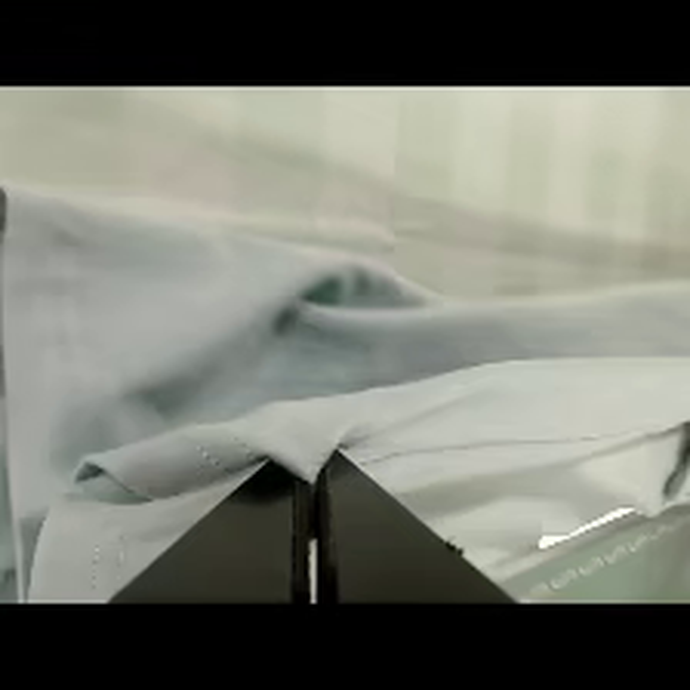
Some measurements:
In this picture, how far from the camera is point (x=679, y=207)?
0.479 m
Give me the direct distance from point (x=580, y=170) to point (x=679, y=207).
0.125 m
Depth of point (x=432, y=192) from the viewer?
0.319 m
Looking at this photo, what's the depth of point (x=183, y=244)?
0.238 m
